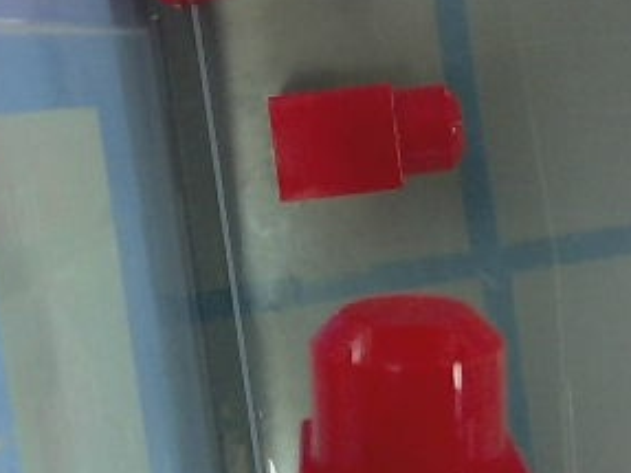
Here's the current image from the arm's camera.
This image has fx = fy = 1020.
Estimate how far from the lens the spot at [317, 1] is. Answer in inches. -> 12.8 inches
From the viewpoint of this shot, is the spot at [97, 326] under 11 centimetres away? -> no
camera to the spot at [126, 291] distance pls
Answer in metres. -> 0.274 metres
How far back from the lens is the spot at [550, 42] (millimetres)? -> 327 millimetres
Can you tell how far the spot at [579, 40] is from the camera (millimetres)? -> 327 millimetres
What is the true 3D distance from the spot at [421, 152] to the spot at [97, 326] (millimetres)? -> 110 millimetres
